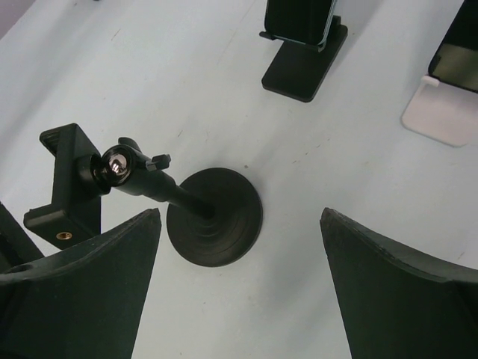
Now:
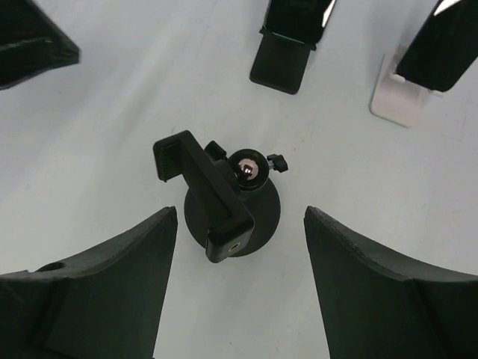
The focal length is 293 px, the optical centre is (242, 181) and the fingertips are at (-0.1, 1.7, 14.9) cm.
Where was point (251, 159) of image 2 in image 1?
[121, 154]
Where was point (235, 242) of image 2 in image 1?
[63, 232]
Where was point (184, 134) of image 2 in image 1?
[68, 127]
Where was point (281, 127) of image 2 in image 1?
[285, 138]
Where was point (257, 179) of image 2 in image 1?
[123, 175]
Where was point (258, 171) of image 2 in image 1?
[126, 166]
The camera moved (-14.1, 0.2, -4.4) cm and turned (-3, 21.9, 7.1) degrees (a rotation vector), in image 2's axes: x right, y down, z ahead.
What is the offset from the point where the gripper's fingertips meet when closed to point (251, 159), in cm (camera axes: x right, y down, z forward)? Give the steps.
Same point in image 1: (121, 154)
Lens distortion: small
Without the rotation = (121, 154) rotated by (3, -21.9, -7.1) degrees = (-50, 156)
Shift in x = -50 - 251 = -301 px
Pixels from centre = -50 - 242 = -292 px
Depth = (focal length * move right - pixels from centre * move ahead) / shift = (293 * (-14.1) - (-292) * (-4.4)) / (-301) = (-4131.3 - 1284.8) / (-301) = -5416.1 / (-301) = 18.0 cm
Right of the camera = (x - centre x) * depth / focal length = (251 - 242) * 18.0 / 293 = 0.6 cm
Down from the camera = (y - centre y) * depth / focal length = (159 - 181) * 18.0 / 293 = -1.4 cm
From the fingertips = (right, down, depth) - fingertips = (0.6, -1.4, 18.0) - (-0.1, 1.7, 14.9) = (0.7, -3.1, 3.1) cm
Between the fingers? no
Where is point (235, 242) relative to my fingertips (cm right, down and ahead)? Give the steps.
Same point in image 1: (63, 232)
Lens distortion: small
Without the rotation = (63, 232) rotated by (3, -21.9, -7.1) degrees = (-135, 273)
Shift in x = -135 - 235 = -370 px
Pixels from centre = -135 - 242 = -377 px
Depth = (focal length * move right - pixels from centre * move ahead) / shift = (293 * (-14.1) - (-377) * (-4.4)) / (-370) = (-4131.3 - 1658.8) / (-370) = -5790.1 / (-370) = 15.6 cm
Right of the camera = (x - centre x) * depth / focal length = (235 - 242) * 15.6 / 293 = -0.4 cm
Down from the camera = (y - centre y) * depth / focal length = (242 - 181) * 15.6 / 293 = 3.2 cm
From the fingertips = (right, down, depth) - fingertips = (-0.4, 3.2, 15.6) - (-0.1, 1.7, 14.9) = (-0.3, 1.5, 0.7) cm
Between the fingers? maybe
